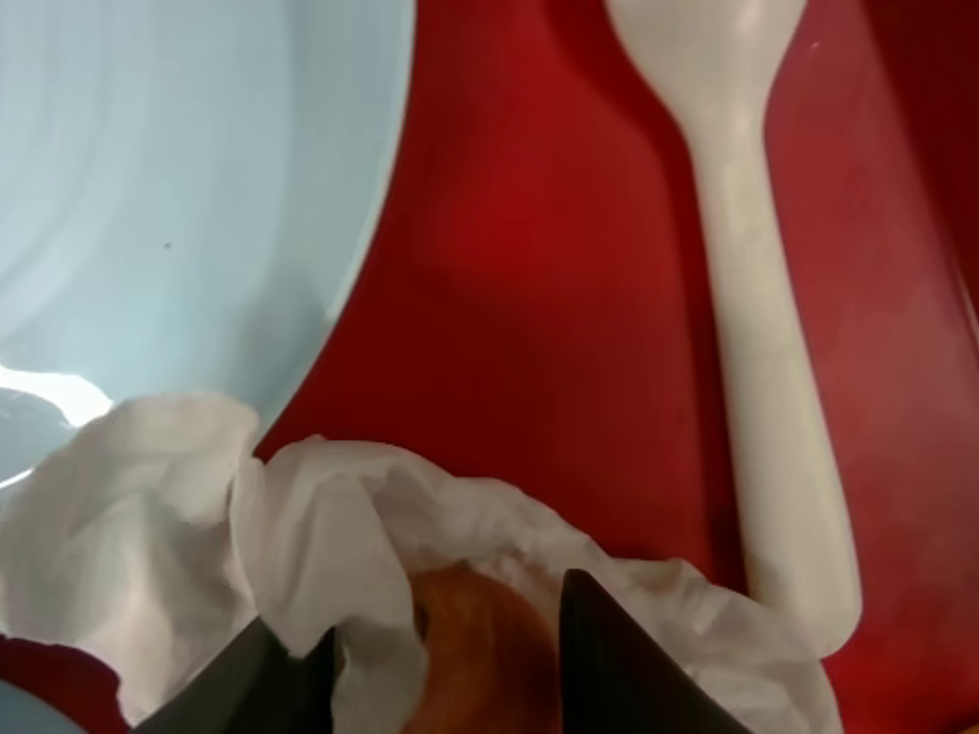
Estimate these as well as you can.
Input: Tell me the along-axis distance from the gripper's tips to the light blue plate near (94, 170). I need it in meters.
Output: 0.029 m
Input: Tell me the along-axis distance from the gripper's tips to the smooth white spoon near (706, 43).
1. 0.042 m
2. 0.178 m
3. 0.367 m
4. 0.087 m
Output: 1
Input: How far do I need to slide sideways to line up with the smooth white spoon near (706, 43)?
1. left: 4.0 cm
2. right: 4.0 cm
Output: 2
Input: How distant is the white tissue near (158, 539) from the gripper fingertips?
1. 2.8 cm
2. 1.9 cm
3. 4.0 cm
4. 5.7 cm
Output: 3
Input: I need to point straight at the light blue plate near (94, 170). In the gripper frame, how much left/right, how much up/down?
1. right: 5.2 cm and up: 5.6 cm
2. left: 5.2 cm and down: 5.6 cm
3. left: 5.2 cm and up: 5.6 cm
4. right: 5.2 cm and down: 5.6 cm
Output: 3
